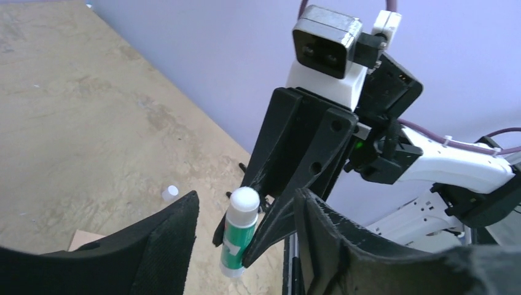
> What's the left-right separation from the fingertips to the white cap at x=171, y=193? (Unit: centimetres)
left: 14.9 cm
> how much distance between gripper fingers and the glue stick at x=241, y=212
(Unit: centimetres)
1.4 cm
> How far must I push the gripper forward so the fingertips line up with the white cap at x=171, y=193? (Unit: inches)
6.3 in
